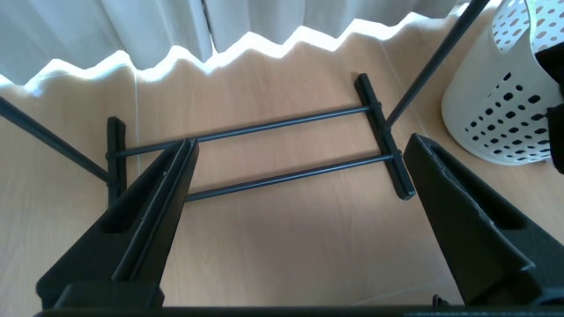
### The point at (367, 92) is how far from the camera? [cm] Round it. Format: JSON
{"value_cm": 88}

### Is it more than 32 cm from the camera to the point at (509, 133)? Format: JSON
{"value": true}

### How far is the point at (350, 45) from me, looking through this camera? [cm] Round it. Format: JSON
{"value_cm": 100}

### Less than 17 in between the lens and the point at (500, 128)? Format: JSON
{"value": false}

